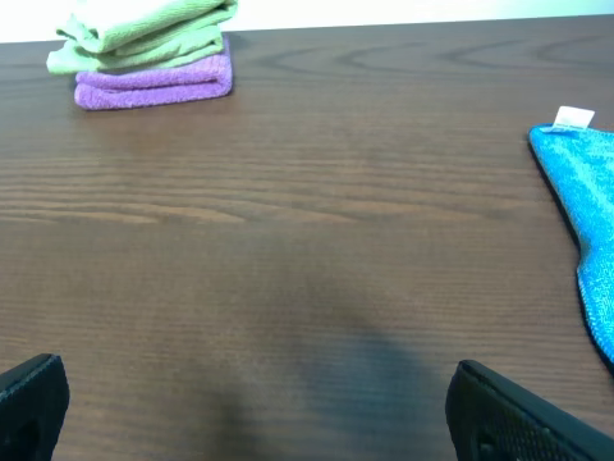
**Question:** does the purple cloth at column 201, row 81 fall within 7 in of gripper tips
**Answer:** No.

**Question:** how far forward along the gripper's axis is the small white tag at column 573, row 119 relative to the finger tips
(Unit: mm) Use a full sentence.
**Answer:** In the gripper's forward direction, the gap from the tips to the small white tag at column 573, row 119 measures 270 mm.

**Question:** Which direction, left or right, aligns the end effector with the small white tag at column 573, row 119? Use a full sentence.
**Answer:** To center on the small white tag at column 573, row 119, the arm must translate right.

